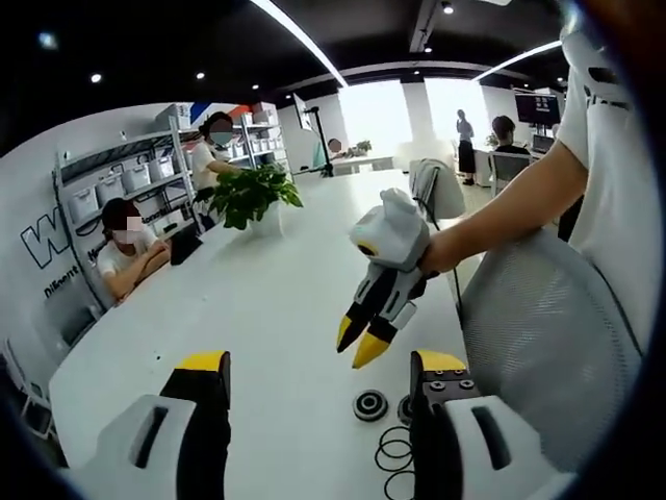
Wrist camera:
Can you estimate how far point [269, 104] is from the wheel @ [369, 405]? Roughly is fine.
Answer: Close to 5295 mm.
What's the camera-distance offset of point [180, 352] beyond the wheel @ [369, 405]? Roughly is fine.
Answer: Point [180, 352] is farther by 143 mm.
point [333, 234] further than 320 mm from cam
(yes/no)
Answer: Yes.
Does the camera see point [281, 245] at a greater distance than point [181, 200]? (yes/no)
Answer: No.
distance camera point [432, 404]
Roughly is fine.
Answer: It's about 60 mm away.
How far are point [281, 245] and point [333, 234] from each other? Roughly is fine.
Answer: That's roughly 186 mm.
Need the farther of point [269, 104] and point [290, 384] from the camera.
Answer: Point [269, 104] is deeper.
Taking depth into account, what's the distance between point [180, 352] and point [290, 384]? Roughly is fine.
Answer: About 275 mm.
